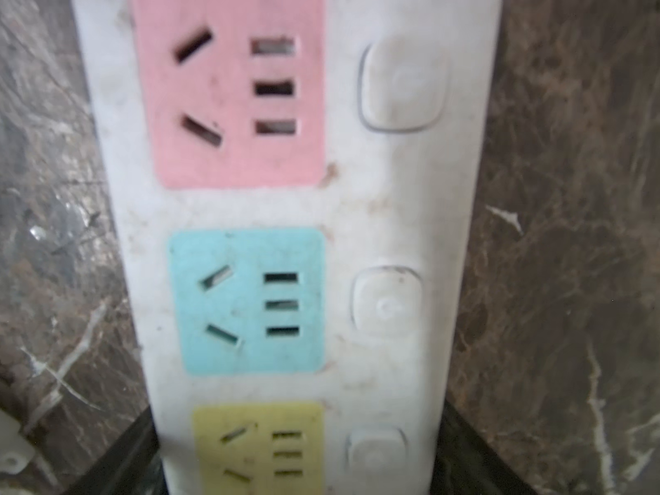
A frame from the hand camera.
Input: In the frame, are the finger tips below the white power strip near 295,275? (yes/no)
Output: Yes.
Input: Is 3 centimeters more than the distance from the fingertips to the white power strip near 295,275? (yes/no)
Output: No.
